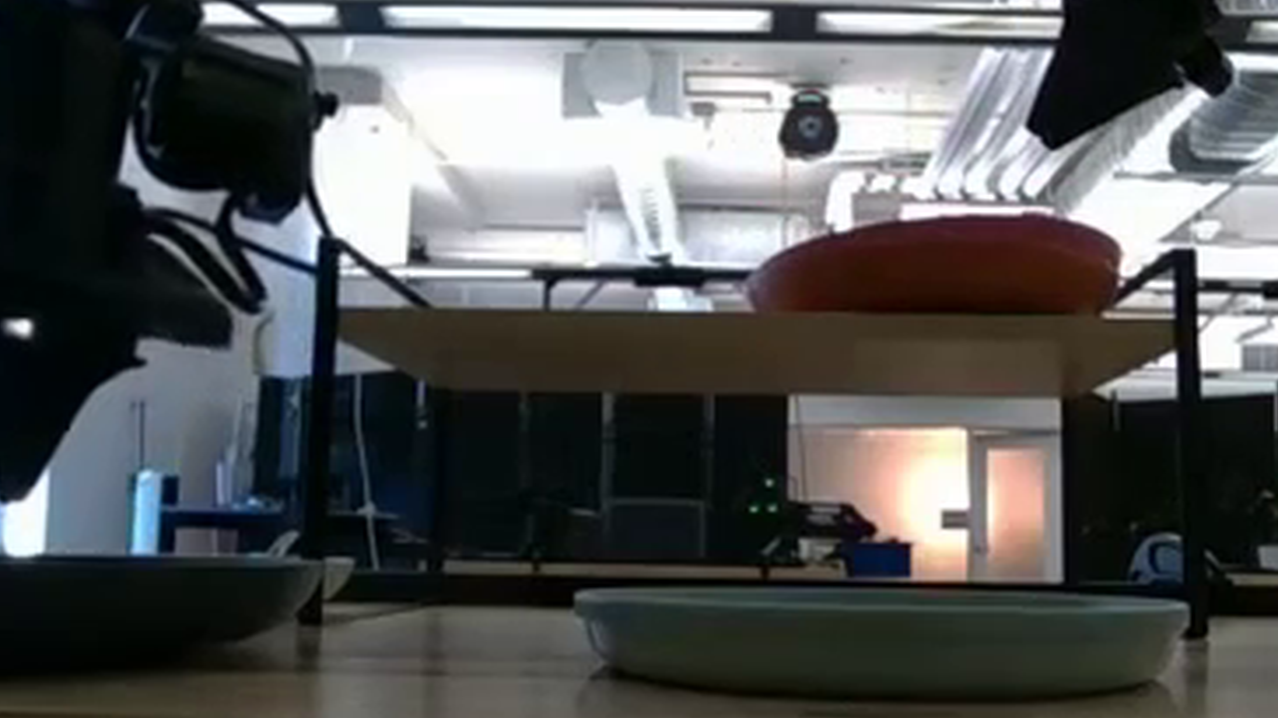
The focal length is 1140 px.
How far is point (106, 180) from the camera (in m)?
0.496
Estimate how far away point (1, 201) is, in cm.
46.9
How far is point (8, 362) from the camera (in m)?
0.459
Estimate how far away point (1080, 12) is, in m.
0.600
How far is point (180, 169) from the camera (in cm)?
52.1
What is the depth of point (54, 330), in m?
0.468
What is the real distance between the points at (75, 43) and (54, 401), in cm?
15.1
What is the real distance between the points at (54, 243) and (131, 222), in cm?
4.3
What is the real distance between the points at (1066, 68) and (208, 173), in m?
0.434
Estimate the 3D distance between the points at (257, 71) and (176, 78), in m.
0.039
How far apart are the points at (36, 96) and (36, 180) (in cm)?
3.5
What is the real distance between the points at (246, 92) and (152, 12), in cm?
4.8
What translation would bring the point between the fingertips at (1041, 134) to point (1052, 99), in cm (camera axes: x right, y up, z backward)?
0.0, 1.3, 2.1
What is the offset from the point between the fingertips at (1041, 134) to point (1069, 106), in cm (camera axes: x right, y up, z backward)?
0.8, 0.8, 2.7
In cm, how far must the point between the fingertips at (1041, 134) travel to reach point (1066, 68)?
4.0
